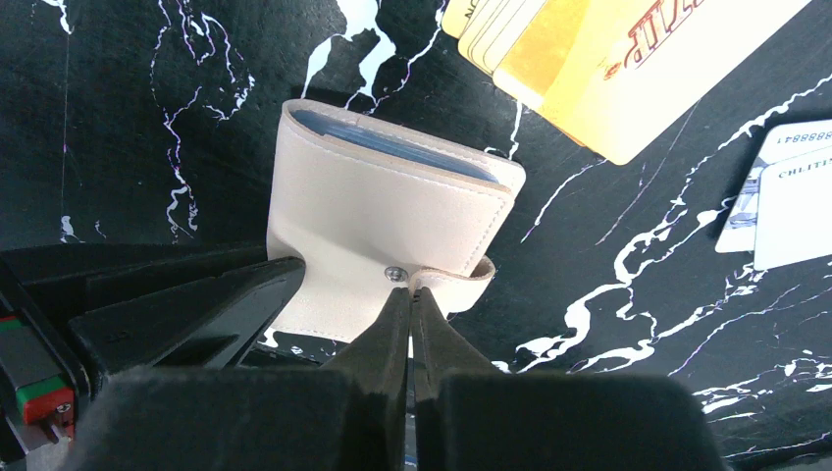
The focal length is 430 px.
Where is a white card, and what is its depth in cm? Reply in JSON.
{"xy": [796, 181], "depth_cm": 13.8}
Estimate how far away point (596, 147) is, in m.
0.131
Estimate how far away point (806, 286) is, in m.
0.180
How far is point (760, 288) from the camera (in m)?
0.183
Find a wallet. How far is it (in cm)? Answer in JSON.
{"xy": [393, 198], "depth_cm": 13.5}
